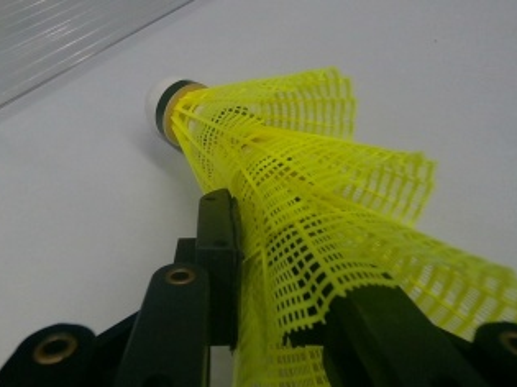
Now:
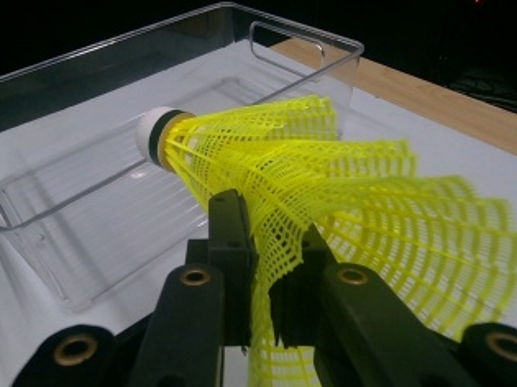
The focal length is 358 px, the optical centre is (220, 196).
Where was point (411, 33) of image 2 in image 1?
out of view
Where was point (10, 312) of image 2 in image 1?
out of view
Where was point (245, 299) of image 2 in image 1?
on the gripper
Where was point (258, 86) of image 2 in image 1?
out of view
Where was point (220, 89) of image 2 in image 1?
out of view
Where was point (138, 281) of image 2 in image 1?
[23, 112]
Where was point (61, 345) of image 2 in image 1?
on the gripper
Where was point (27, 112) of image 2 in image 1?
out of view
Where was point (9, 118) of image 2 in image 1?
out of view
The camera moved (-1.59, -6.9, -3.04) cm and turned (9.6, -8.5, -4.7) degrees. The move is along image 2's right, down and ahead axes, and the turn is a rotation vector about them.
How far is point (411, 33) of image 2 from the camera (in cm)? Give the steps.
Match in image 1: out of view, so can't triangulate
Depth by eye ≈ 130.5 cm
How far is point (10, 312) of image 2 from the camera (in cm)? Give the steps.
Match in image 1: out of view, so can't triangulate
Depth by eye ≈ 20.9 cm
